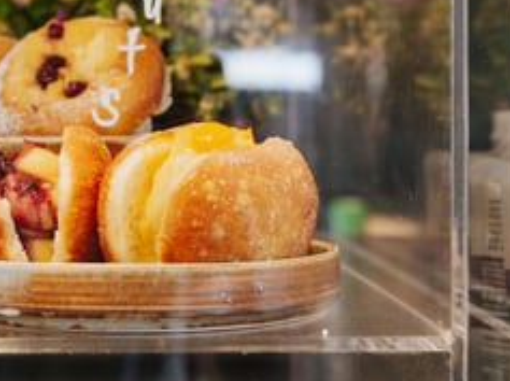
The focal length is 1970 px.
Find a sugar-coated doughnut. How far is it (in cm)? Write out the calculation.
Location: (207, 199)
Endpoints: (100, 201), (317, 194)
Apparent span = sqrt((317 - 100)^2 + (201 - 194)^2) = 217 px
Real span: about 9.3 cm
Distance = focal length * real span / apparent span = 1970 * 9.3 / 217 = 84.4 cm
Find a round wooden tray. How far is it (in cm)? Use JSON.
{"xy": [136, 289], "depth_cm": 83.8}
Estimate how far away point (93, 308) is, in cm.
83.8
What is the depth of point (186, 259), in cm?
84.0
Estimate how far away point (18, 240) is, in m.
0.85
